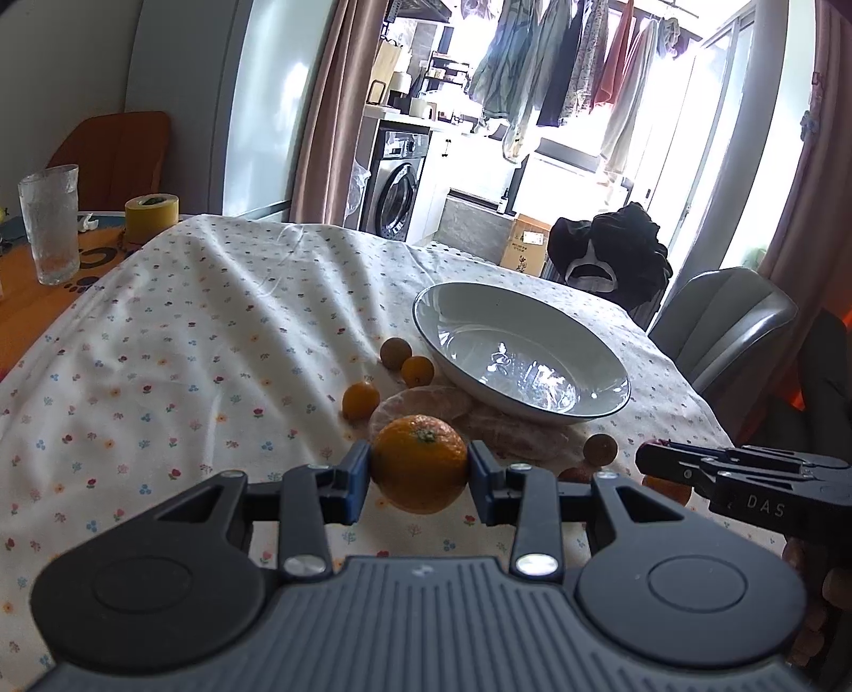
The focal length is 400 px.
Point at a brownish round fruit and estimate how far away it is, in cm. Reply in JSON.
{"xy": [395, 353], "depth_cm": 31.5}
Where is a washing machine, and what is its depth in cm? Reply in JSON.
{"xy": [396, 186], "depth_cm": 184.8}
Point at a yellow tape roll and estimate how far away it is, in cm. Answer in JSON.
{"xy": [152, 215], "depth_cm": 40.2}
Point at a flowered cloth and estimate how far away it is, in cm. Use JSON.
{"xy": [186, 330], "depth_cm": 29.4}
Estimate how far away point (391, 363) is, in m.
0.315
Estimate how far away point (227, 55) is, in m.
0.670
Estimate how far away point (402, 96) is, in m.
1.837
